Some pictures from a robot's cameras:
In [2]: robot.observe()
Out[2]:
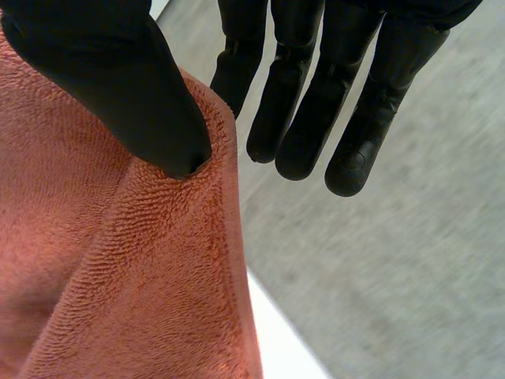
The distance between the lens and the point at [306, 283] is 68.3 cm.
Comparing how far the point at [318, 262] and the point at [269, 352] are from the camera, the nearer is the point at [269, 352].
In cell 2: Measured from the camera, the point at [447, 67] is 57.5 cm away.
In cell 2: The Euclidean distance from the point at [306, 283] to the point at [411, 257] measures 22.1 cm.
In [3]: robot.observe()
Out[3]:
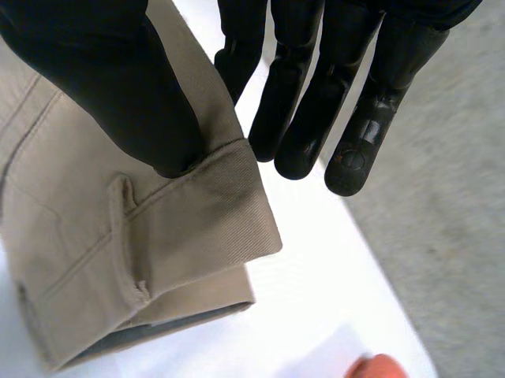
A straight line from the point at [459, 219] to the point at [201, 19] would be 60.9 cm long.
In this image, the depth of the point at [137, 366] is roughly 24.2 cm.
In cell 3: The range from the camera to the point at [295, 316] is 39.1 cm.
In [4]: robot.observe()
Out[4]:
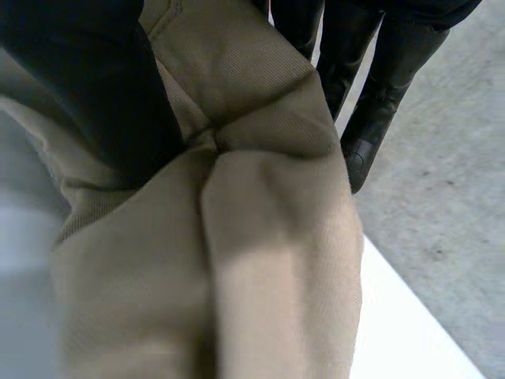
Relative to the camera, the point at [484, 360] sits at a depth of 47.4 cm.
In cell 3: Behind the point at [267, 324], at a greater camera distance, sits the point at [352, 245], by 25.2 cm.
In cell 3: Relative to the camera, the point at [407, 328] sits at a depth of 61.0 cm.
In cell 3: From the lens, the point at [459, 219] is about 55.5 cm away.
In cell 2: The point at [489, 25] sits 54.9 cm from the camera.
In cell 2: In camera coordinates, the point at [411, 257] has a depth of 59.2 cm.
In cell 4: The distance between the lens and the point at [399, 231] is 55.5 cm.
